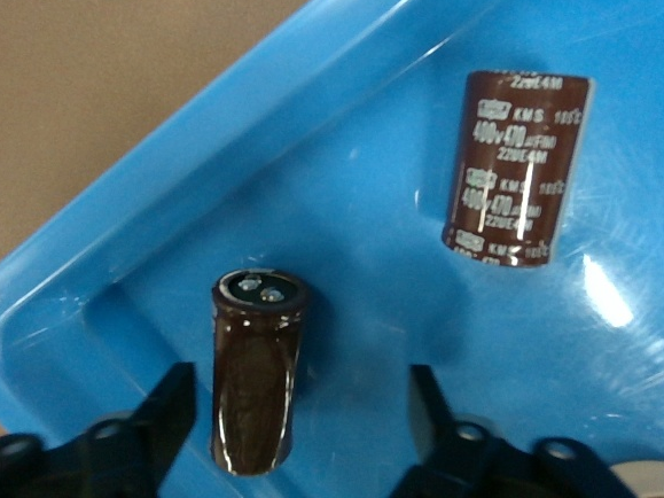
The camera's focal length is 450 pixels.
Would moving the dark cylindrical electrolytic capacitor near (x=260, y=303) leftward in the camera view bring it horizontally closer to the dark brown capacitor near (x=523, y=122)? no
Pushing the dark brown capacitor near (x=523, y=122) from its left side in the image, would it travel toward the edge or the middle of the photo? the edge
